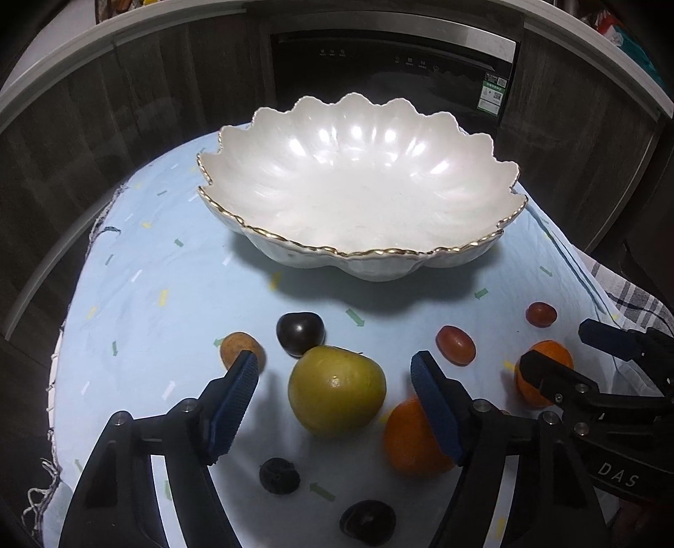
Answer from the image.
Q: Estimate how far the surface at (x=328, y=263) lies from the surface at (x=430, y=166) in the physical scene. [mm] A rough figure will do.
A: The straight-line distance between the surface at (x=430, y=166) and the surface at (x=328, y=263) is 206 mm.
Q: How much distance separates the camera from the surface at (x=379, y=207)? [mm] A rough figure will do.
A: The surface at (x=379, y=207) sits 225 mm from the camera.
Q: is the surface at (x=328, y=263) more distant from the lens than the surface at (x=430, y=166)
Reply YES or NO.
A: NO
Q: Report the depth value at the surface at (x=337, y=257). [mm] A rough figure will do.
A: Measured from the camera, the surface at (x=337, y=257) is 125 mm away.
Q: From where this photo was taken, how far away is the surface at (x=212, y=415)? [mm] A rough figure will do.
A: Seen from the camera, the surface at (x=212, y=415) lies at a depth of 68 mm.
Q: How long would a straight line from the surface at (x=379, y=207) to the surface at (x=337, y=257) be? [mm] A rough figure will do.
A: As the crow flies, the surface at (x=379, y=207) to the surface at (x=337, y=257) is 122 mm.
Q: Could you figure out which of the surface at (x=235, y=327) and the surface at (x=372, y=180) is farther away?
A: Checking the surface at (x=235, y=327) against the surface at (x=372, y=180), the farther from the camera turns out to be the surface at (x=372, y=180).
